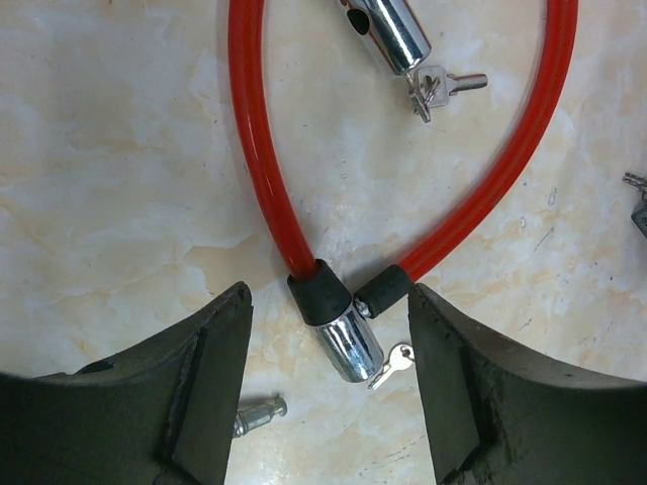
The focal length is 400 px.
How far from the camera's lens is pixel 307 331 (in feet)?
0.65

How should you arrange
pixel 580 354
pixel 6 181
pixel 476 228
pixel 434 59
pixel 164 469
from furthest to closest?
pixel 580 354
pixel 476 228
pixel 434 59
pixel 6 181
pixel 164 469

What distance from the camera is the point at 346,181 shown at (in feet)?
0.61

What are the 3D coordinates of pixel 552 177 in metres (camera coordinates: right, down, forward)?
(0.132, -0.039, 0.230)

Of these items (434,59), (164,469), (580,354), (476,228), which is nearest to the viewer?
(164,469)

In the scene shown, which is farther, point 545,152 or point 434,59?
point 545,152

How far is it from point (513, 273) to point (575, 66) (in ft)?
0.40

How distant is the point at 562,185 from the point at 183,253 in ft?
0.71

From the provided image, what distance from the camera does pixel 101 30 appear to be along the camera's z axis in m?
0.14

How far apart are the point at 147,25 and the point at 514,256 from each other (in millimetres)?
217

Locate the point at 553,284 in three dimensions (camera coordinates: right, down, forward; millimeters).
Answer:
(145, 27, 253)

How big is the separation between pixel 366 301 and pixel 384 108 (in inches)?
3.56

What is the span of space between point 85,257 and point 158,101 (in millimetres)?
67

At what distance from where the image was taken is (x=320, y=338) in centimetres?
17.9

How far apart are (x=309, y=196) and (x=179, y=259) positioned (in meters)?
0.06

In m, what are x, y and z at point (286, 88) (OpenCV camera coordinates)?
(-0.018, -0.065, 0.165)

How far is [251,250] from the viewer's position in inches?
6.94

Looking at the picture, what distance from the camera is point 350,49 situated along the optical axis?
0.560 feet

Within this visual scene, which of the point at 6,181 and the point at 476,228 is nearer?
the point at 6,181

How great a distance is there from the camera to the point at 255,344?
0.19 metres

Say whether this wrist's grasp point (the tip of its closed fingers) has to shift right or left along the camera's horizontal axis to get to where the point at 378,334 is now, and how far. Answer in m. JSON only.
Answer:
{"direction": "right", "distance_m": 0.026}

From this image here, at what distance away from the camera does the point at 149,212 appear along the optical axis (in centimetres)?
15.8

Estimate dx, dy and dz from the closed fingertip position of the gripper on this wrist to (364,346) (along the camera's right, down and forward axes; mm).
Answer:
(15, 28, 32)

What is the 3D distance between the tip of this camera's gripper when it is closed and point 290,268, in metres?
0.03

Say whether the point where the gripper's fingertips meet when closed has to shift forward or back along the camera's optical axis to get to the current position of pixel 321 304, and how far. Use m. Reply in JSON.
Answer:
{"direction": "forward", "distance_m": 0.021}

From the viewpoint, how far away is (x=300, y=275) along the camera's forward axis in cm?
17.1

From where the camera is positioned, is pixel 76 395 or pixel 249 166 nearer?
pixel 76 395
